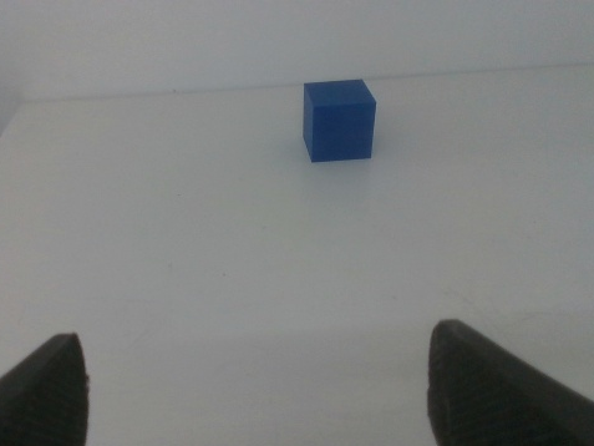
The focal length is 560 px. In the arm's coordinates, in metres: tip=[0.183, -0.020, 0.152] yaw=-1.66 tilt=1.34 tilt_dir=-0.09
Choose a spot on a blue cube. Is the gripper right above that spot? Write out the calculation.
Blue cube: at (339, 100)
Where the gripper would land: below the picture
Offset right in the picture ≈ 0.073 m
Offset up in the picture ≈ 0.338 m
Picture right, in the arm's axes = (cos(yaw), sin(yaw)) = (cos(-1.66), sin(-1.66)) = (-0.089, -0.996)
Picture up, in the arm's axes = (-sin(yaw), cos(yaw)) = (0.996, -0.089)
Move = offset right × picture right + offset up × picture up = 0.073 × (-0.089, -0.996) + 0.338 × (0.996, -0.089) = (0.330, -0.103) m
Target = tip + move = (0.183, -0.020) + (0.330, -0.103) = (0.513, -0.123) m
Length of the move = √(0.330² + (-0.103)²) = 0.346 m
Lined up (within 0.02 m)? 0.346 ≥ 0.02, so no
